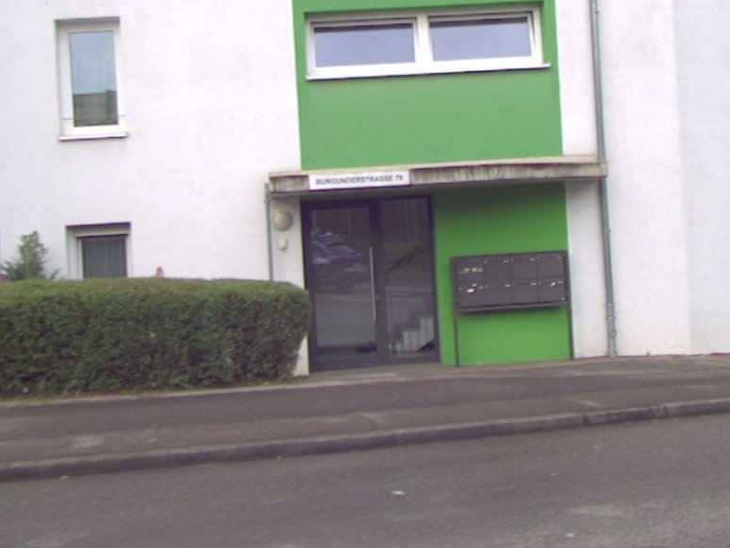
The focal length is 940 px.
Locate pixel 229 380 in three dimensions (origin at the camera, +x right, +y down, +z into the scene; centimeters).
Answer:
(-155, 115, 1064)

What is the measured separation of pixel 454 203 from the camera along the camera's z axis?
1319cm

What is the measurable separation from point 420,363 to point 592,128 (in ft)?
13.2

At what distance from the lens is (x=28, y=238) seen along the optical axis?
1225 cm

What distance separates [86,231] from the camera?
42.6 feet

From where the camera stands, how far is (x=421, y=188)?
13145 mm

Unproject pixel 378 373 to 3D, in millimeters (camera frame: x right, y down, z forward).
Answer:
(150, 1149, 11442)

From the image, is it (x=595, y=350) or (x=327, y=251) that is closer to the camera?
(x=595, y=350)

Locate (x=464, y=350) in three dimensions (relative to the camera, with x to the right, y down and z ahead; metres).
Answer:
(1.37, 1.03, 13.29)

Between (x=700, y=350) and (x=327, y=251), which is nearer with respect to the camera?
(x=700, y=350)

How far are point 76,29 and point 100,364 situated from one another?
5.32 m

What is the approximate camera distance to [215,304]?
33.6 feet

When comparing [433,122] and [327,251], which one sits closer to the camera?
[433,122]

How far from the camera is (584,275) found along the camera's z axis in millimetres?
13445

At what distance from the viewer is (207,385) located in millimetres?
10446

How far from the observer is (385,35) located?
15.7 m

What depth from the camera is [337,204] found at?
13.3 m

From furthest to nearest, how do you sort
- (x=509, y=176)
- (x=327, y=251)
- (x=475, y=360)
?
(x=327, y=251), (x=475, y=360), (x=509, y=176)

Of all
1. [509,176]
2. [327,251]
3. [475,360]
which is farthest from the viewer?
[327,251]

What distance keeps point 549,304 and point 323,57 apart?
218 inches

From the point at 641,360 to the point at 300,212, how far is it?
4.90 m

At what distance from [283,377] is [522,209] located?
4485 mm

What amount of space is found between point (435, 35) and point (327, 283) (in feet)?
14.4
